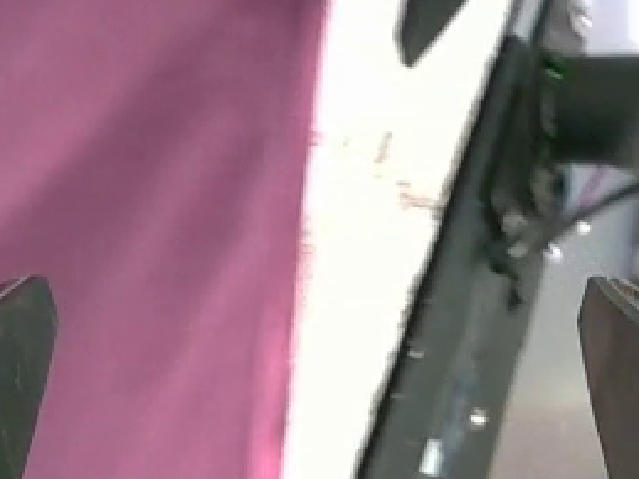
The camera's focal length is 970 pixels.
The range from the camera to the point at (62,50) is 8.2 inches.
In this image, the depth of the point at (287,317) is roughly 11.9 inches.
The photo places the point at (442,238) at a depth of 17.0 inches.
